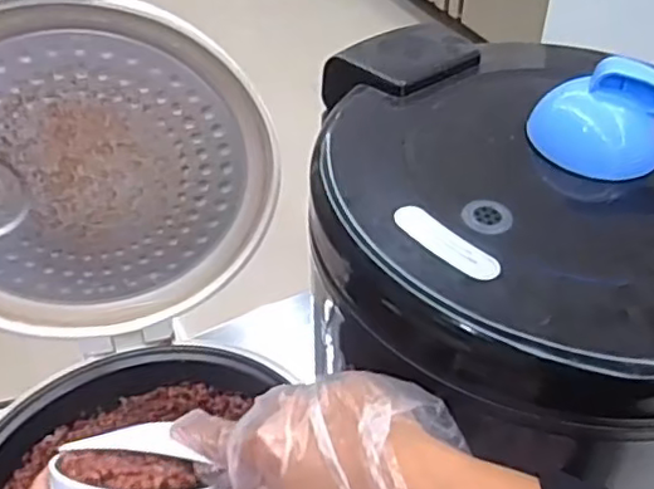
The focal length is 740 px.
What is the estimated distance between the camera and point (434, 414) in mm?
389

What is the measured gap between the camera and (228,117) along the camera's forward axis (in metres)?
0.525

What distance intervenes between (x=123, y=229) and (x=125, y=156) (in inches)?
2.24

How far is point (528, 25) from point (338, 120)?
2122 millimetres

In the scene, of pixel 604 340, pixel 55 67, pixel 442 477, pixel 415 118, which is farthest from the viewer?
pixel 415 118

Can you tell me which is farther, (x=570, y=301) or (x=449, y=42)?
(x=449, y=42)

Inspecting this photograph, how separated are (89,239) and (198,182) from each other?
8.4 cm

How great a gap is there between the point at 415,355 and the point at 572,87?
0.752ft

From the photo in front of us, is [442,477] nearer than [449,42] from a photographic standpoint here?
Yes

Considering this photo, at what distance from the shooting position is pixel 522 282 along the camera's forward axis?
414 millimetres

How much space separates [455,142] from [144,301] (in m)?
0.266

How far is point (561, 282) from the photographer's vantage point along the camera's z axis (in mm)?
412

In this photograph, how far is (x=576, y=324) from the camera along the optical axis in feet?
1.279

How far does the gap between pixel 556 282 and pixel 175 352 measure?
0.994 ft

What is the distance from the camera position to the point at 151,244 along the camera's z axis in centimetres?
56.4

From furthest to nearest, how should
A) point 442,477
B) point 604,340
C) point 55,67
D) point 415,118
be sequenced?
point 415,118, point 55,67, point 604,340, point 442,477

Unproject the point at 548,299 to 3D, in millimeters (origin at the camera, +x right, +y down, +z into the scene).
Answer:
(126, 31, 402)

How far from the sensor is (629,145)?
486 mm

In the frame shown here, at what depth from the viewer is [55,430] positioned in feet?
1.888

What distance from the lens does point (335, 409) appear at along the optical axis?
373 mm

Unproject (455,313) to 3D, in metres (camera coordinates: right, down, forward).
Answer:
(0.075, 0.039, 0.413)

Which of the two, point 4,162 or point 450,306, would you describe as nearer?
point 450,306

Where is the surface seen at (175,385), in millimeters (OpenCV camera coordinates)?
(-115, 110, 603)
